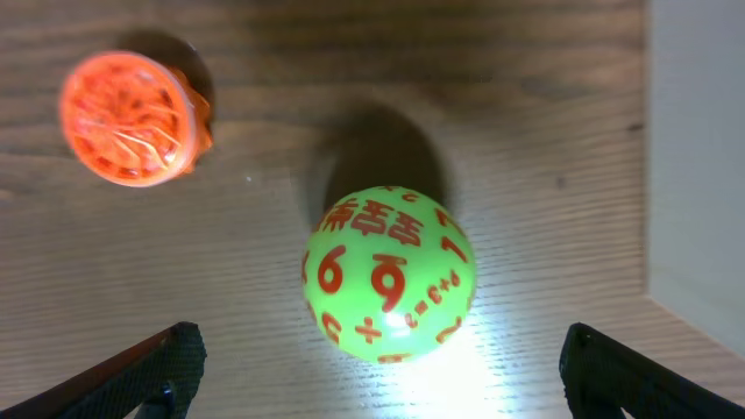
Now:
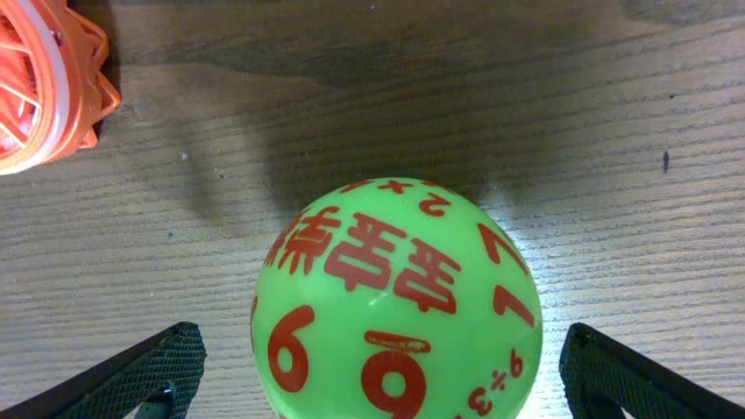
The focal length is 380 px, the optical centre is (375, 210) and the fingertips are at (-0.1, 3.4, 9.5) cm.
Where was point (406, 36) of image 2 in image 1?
[393, 106]
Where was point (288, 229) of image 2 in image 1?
[325, 215]
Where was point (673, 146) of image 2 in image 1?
[563, 172]
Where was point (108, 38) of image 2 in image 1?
[210, 107]
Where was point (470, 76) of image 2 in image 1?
[432, 129]
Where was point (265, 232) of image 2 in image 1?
[300, 230]
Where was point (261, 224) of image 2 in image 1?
[297, 225]
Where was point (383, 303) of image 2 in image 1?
[382, 240]
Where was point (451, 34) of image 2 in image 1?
[419, 105]
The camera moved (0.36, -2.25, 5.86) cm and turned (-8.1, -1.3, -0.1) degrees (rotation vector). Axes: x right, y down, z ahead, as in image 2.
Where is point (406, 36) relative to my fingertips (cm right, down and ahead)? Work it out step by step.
Match in image 1: (393, 106)
Lens distortion: small
With the camera's turn undone = (393, 106) rotated by (8.1, 1.3, 0.1) degrees = (403, 45)
Parallax in y = 45 - 36 = 9 px, too small to triangulate
Depth by eye ≈ 10.1 cm
Right of the camera = (x - centre x) · depth / focal length = (406 - 375) · 10.1 / 380 = 0.8 cm
Down from the camera = (y - centre y) · depth / focal length = (36 - 210) · 10.1 / 380 = -4.6 cm
From the fingertips = (right, down, depth) - fingertips = (0.8, -4.6, 10.1) - (-0.1, 3.4, 9.5) = (0.9, -8.0, 0.6) cm
Between the fingers? no
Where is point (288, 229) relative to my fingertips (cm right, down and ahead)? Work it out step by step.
Match in image 1: (325, 215)
Lens distortion: small
With the camera's turn undone = (325, 215) rotated by (8.1, 1.3, 0.1) degrees = (333, 161)
Parallax in y = 161 - 229 = -68 px
Pixels from centre = 161 - 210 = -49 px
Depth = (focal length · move down - pixels from centre · move ahead) / parallax = (380 · (-2.25) - (-49) · 5.86) / (-68) = (-855 - (-287.14)) / (-68) = -567.86 / (-68) = 8.4 cm
Right of the camera = (x - centre x) · depth / focal length = (288 - 375) · 8.4 / 380 = -1.9 cm
Down from the camera = (y - centre y) · depth / focal length = (229 - 210) · 8.4 / 380 = 0.4 cm
From the fingertips = (right, down, depth) - fingertips = (-1.9, 0.4, 8.4) - (-0.1, 3.4, 9.5) = (-1.8, -3.0, -1.1) cm
Between the fingers? no
